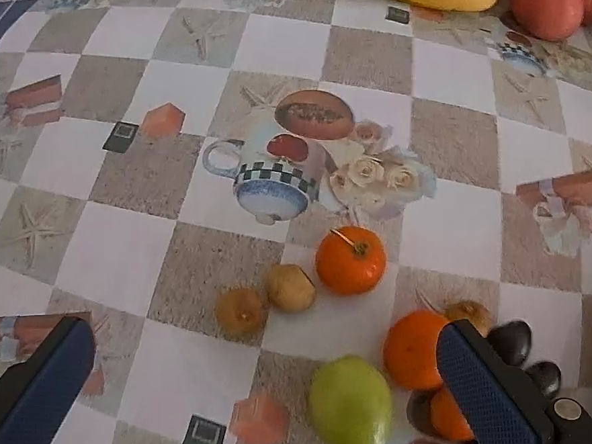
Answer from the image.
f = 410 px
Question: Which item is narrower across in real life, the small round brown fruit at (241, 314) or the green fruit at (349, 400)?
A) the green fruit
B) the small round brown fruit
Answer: B

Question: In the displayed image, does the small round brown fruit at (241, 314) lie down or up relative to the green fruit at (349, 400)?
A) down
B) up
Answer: B

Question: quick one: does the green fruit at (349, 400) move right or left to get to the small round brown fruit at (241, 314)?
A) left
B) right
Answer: A

